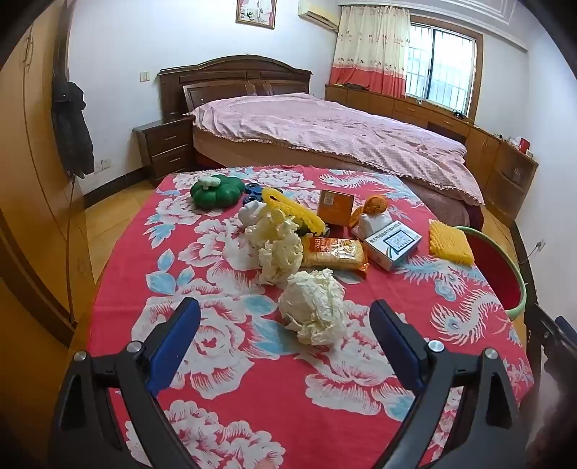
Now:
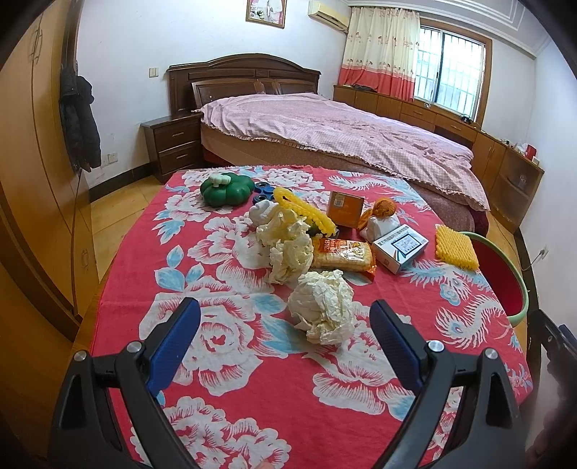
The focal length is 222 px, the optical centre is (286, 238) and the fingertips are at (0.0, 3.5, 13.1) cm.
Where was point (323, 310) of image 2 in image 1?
[313, 310]
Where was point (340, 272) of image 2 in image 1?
[330, 271]
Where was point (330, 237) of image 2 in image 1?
[320, 236]
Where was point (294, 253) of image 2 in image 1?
[284, 253]
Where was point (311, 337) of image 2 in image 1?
[302, 337]
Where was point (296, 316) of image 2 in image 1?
[286, 317]
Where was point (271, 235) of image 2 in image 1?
[260, 236]
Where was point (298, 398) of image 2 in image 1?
[291, 399]
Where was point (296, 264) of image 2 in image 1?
[286, 264]
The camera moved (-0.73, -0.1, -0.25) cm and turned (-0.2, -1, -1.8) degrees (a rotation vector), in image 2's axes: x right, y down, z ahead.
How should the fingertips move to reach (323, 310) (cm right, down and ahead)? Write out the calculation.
Match in image 1: (313, 310)
Lens distortion: small
Corrected for the turn = (313, 310) rotated by (0.2, 1, 1.8) degrees = (315, 310)
Disparity in x = 315 - 323 = -8 px, too small to triangulate
Depth by eye ~ 17.5 cm
Right of the camera ~ 3.1 cm
Down from the camera ~ 5.9 cm
From the fingertips = (right, down, depth) - fingertips = (3.1, 5.9, 17.5) - (0.0, 3.5, 13.1) = (3.1, 2.4, 4.4) cm
Between the fingers? no
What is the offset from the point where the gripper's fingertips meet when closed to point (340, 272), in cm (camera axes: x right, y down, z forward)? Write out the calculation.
Match in image 1: (330, 271)
Lens distortion: small
Corrected for the turn = (330, 271) rotated by (0.2, 1, 1.8) degrees = (333, 272)
Disparity in x = 333 - 340 = -7 px, too small to triangulate
Depth by eye ~ 19.3 cm
Right of the camera ~ 4.9 cm
Down from the camera ~ 3.0 cm
From the fingertips = (right, down, depth) - fingertips = (4.9, 3.0, 19.3) - (0.0, 3.5, 13.1) = (4.9, -0.5, 6.2) cm
Between the fingers? no
